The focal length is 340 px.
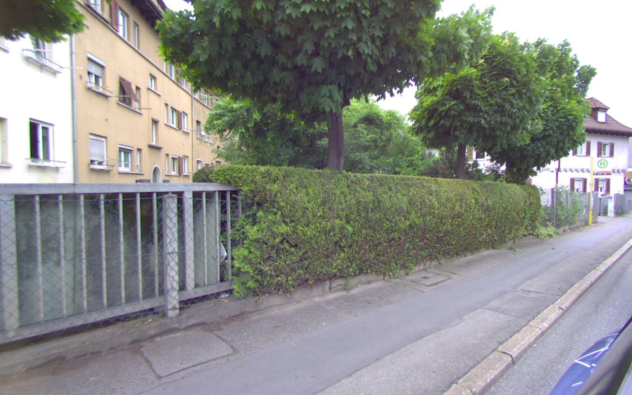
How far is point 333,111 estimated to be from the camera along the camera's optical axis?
14.0 feet

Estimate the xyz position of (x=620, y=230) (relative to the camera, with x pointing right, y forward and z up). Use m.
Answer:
(12.70, 14.21, -1.33)

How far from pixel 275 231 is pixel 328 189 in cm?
96

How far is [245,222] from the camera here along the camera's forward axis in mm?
3689

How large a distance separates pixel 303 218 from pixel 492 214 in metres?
5.66

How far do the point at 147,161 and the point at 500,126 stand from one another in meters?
16.6

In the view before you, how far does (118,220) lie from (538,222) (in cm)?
1157

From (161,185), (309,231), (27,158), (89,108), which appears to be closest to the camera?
(161,185)

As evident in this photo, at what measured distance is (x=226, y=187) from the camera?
11.7ft

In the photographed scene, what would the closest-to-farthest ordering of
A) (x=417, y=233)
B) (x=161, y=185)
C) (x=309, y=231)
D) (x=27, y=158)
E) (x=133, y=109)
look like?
(x=161, y=185) → (x=309, y=231) → (x=417, y=233) → (x=27, y=158) → (x=133, y=109)

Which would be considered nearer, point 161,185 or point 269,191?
point 161,185

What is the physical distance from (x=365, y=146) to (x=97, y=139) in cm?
1061

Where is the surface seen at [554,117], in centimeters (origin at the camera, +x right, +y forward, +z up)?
(659, 938, 213)

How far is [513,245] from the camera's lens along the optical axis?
8950mm

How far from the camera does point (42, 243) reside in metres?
2.66

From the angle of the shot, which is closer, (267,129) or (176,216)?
(176,216)

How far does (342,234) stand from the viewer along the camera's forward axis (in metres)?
4.41

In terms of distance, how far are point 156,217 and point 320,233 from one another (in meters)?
1.83

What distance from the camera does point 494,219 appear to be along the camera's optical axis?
7.89 meters

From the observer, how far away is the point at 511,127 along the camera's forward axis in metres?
7.59

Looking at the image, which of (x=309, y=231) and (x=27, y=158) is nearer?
(x=309, y=231)

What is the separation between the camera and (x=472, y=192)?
277 inches

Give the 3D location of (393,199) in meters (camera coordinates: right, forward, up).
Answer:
(1.18, 5.19, -0.03)
